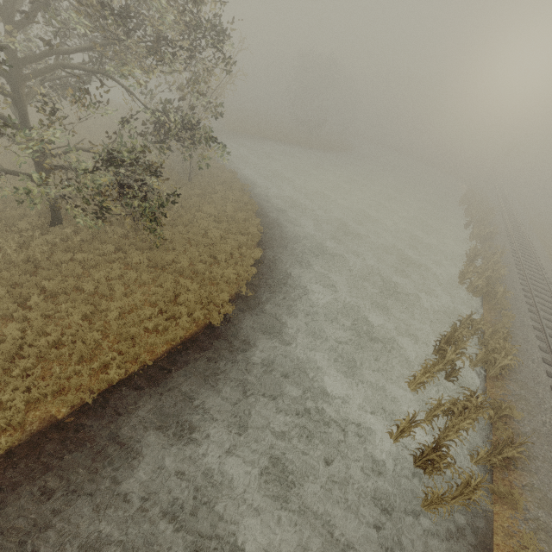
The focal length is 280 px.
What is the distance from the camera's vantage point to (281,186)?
27.0 meters

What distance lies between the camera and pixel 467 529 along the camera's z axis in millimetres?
7742

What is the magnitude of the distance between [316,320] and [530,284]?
17.8 m

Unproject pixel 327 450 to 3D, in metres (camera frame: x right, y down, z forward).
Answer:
(1.60, 5.43, 8.59)

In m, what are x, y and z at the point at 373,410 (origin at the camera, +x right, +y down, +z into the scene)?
(3.54, 4.92, 10.06)

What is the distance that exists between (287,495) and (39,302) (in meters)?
10.1

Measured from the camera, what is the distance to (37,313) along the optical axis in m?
9.38

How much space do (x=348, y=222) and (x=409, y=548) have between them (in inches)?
810

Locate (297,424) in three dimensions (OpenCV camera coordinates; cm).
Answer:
(72, 485, 899)

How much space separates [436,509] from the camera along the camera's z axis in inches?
290

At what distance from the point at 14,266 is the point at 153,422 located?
29.6 ft

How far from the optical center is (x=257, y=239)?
55.0 feet

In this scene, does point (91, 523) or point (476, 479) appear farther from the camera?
point (476, 479)

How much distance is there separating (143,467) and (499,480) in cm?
1052

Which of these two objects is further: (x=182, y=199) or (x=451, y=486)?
(x=182, y=199)

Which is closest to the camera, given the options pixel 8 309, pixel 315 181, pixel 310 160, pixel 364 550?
pixel 364 550

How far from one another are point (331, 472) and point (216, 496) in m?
3.35

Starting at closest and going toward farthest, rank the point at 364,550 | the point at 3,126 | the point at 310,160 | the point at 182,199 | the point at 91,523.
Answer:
the point at 91,523 → the point at 364,550 → the point at 3,126 → the point at 182,199 → the point at 310,160

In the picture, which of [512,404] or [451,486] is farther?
[512,404]

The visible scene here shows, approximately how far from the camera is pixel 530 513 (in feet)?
26.1

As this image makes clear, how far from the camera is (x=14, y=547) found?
220 inches

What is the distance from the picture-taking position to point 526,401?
11.2 meters
